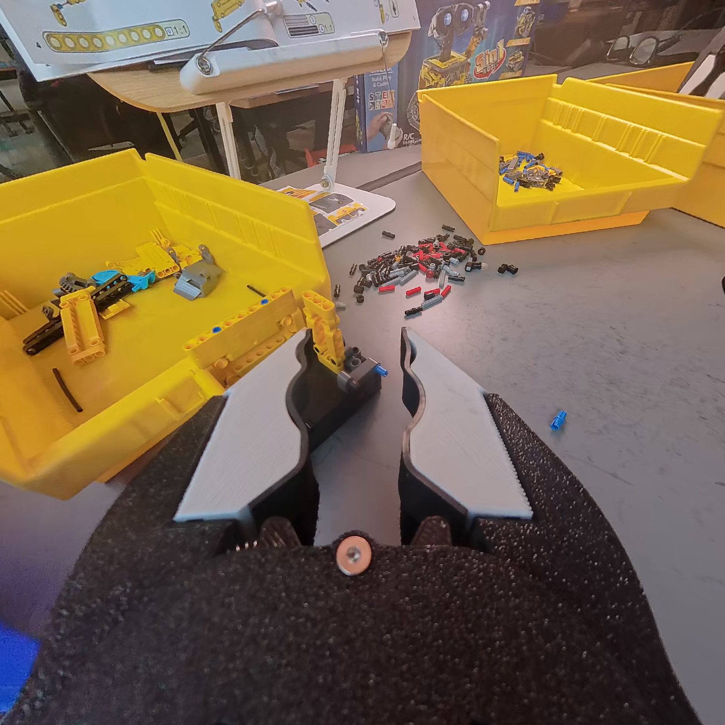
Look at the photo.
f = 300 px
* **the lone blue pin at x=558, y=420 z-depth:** 19.2cm.
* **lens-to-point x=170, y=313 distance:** 29.6cm.
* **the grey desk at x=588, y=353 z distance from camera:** 23.5cm.
